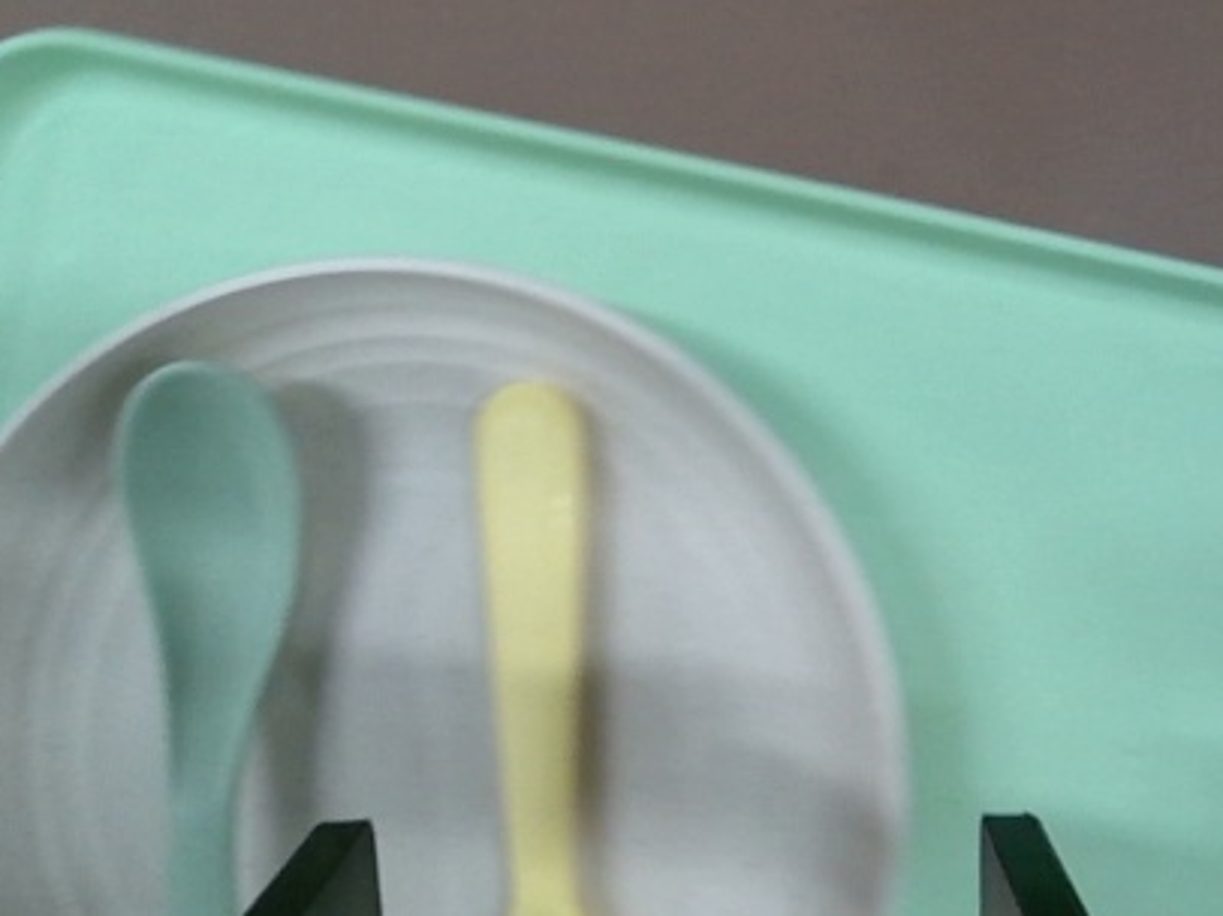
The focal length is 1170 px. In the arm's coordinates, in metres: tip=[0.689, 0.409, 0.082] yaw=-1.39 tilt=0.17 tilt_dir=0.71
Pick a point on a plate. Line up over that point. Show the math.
Plate: pixel (745, 745)
Spot straight below the gripper: (732, 728)
Offset right in the picture ≈ 0.002 m
Offset up in the picture ≈ -0.003 m
Picture right, in the arm's axes = (cos(yaw), sin(yaw)) = (cos(-1.39), sin(-1.39)) = (0.180, -0.984)
Picture up, in the arm's axes = (-sin(yaw), cos(yaw)) = (0.984, 0.180)
Move = offset right * picture right + offset up * picture up = 0.002 * (0.180, -0.984) + (-0.003) * (0.984, 0.180) = (-0.003, -0.003) m
Target = tip + move = (0.689, 0.409) + (-0.003, -0.003) = (0.686, 0.406) m
Distance to move = sqrt((-0.003)^2 + (-0.003)^2) = 0.004 m
Already lined up (within 0.02 m)? 0.004 < 0.02, so yes
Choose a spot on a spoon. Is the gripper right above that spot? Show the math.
Spoon: pixel (203, 453)
Spot straight below the gripper: (732, 728)
Offset right in the picture ≈ -0.100 m
Offset up in the picture ≈ 0.057 m
Picture right, in the arm's axes = (cos(yaw), sin(yaw)) = (cos(-1.39), sin(-1.39)) = (0.180, -0.984)
Picture up, in the arm's axes = (-sin(yaw), cos(yaw)) = (0.984, 0.180)
Move = offset right * picture right + offset up * picture up = -0.100 * (0.180, -0.984) + 0.057 * (0.984, 0.180) = (0.038, 0.109) m
Target = tip + move = (0.689, 0.409) + (0.038, 0.109) = (0.727, 0.518) m
Distance to move = sqrt(0.038^2 + 0.109^2) = 0.115 m
Lined up (within 0.02 m)? 0.115 >= 0.02, so no
